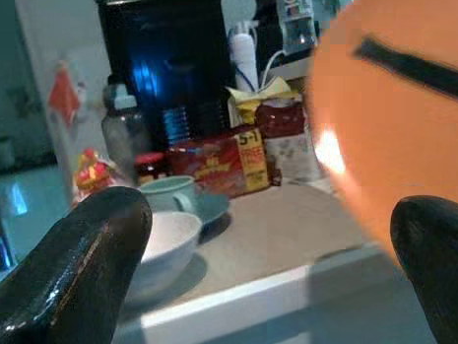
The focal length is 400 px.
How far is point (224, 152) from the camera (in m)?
0.745
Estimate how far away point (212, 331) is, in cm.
38.8
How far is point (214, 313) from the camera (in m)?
0.387
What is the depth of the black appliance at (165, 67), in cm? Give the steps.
True size: about 26.4 cm
Endpoints: (113, 75), (228, 58)
Size in the image = sqrt((228 - 113)^2 + (75 - 58)^2) = 116 px
Depth = focal length * true size / size in the image = 400 * 26.4 / 116 = 91.0 cm
